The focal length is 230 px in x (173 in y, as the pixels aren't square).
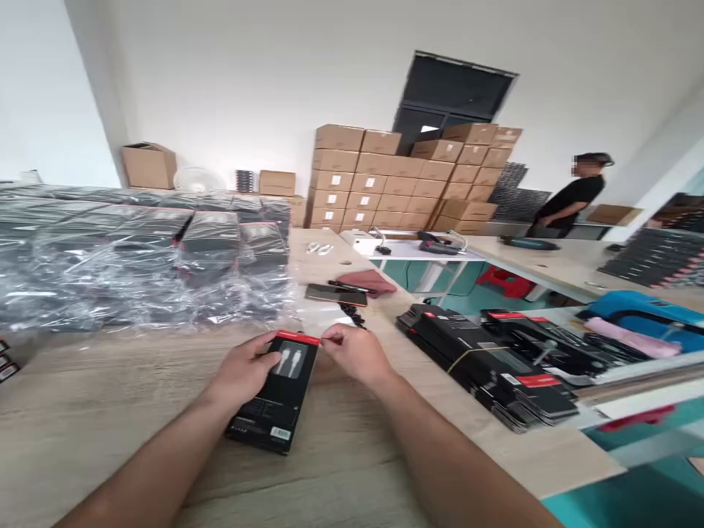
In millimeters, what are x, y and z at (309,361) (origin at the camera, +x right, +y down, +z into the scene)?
(-68, 202, 364)

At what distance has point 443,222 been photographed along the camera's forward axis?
2.74 metres

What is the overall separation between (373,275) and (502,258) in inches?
35.92

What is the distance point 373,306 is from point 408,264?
1.07m

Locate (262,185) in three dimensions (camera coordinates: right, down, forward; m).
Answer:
(-0.879, -1.030, 2.147)

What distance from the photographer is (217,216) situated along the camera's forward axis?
1.299ft

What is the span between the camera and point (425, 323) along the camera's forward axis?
1.606ft

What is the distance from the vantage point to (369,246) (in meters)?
1.10

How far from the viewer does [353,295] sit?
2.073 feet

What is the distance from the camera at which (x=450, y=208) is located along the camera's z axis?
9.053 feet

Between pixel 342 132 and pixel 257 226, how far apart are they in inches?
81.25

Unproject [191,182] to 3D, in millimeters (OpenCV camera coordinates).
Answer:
(-968, -658, 1241)

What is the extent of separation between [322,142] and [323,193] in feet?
1.87

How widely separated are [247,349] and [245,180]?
2360 millimetres

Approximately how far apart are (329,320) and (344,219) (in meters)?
2.12

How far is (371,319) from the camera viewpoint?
22.38 inches

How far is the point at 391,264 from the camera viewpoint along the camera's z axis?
5.418 ft

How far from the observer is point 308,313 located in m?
0.54
